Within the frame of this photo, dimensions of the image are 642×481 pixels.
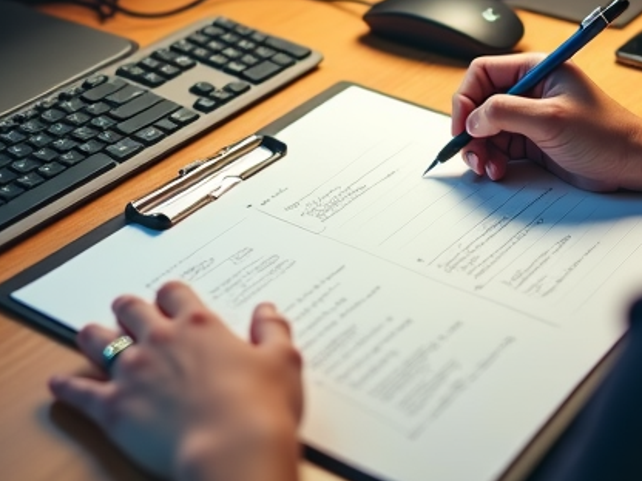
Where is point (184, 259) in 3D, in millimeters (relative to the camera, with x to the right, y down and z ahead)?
(-96, 13, 820)

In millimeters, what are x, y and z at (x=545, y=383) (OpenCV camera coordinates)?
(135, 86, 699)

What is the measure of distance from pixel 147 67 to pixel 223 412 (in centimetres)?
47

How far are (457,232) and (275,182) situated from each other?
0.15 meters

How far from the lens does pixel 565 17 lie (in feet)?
3.88

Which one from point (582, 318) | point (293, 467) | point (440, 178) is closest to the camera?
point (293, 467)

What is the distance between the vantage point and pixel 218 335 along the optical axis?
698 millimetres

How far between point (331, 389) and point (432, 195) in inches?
9.5

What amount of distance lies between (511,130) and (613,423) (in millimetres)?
396

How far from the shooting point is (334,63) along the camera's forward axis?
3.61 ft

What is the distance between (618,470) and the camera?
0.54 metres

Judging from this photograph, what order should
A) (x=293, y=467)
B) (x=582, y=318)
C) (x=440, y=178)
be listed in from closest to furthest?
1. (x=293, y=467)
2. (x=582, y=318)
3. (x=440, y=178)

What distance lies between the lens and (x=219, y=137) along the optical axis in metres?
0.98

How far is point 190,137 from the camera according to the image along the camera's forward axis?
0.97m

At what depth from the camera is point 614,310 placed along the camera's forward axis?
0.76 meters

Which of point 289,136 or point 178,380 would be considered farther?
point 289,136

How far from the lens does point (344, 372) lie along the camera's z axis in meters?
0.71

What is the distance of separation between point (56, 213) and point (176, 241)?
100 mm

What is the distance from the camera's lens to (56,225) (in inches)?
34.5

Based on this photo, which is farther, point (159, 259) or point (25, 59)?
point (25, 59)

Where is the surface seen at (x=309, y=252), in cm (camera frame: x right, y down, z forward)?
(-1, 1, 82)

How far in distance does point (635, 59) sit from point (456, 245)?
1.21 ft
